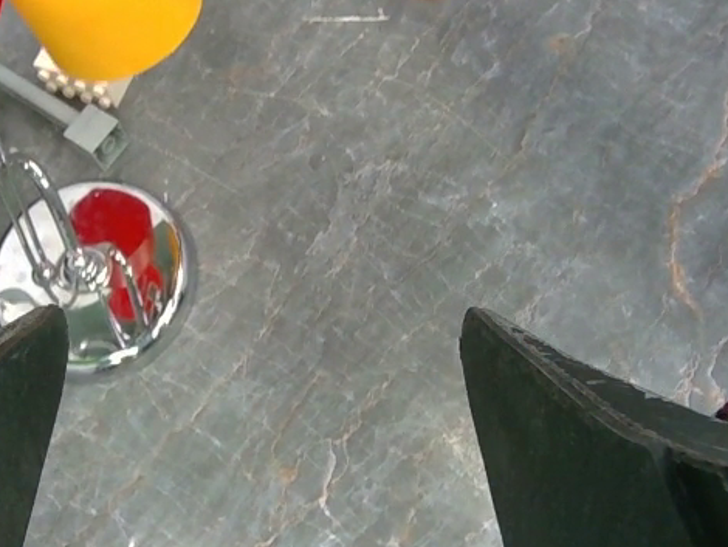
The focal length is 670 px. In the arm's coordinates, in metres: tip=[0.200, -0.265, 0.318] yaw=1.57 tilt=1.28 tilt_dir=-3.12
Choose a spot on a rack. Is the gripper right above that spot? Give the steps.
Rack: pixel (126, 304)
Going straight down, the gripper lands at: (300, 456)
Gap right in the image ≈ -0.115 m
Gap up in the image ≈ 0.098 m
Image right, in the arm's axes = (cos(yaw), sin(yaw)) = (cos(1.57), sin(1.57)) = (0.001, 1.000)
Image up, in the arm's axes = (-sin(yaw), cos(yaw)) = (-1.000, 0.001)
Move = gap right × image right + gap up × image up = -0.115 × (0.001, 1.000) + 0.098 × (-1.000, 0.001) = (-0.098, -0.115) m
Goal = tip + move = (0.200, -0.265) + (-0.098, -0.115) = (0.102, -0.380) m
Length of the move = √((-0.098)² + (-0.115)²) = 0.151 m
Lined up (within 0.02 m)? 0.151 ≥ 0.02, so no
